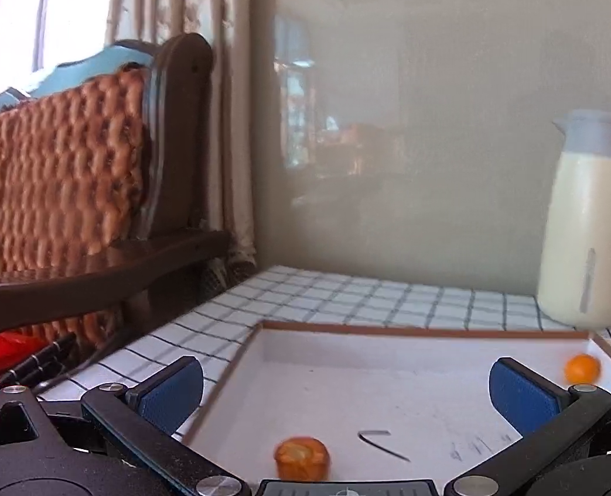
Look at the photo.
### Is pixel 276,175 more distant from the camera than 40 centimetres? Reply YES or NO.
YES

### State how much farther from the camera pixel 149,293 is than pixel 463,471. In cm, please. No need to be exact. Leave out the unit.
35

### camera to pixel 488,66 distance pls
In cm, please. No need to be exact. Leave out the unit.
59

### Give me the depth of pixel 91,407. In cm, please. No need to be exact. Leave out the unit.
8

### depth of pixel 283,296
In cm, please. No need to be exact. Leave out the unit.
62

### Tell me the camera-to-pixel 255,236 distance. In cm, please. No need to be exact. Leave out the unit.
82

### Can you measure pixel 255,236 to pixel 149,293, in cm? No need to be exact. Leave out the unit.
26

